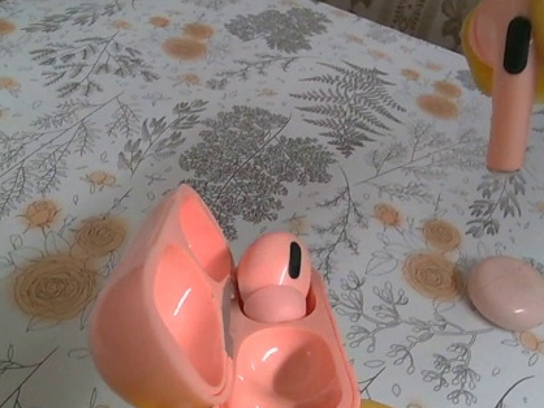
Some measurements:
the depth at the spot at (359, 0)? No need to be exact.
66 centimetres
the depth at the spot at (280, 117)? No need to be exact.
42 centimetres
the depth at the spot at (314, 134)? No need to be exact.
41 centimetres
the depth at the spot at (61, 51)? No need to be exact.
44 centimetres
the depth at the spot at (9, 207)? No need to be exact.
30 centimetres
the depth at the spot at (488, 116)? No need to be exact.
48 centimetres
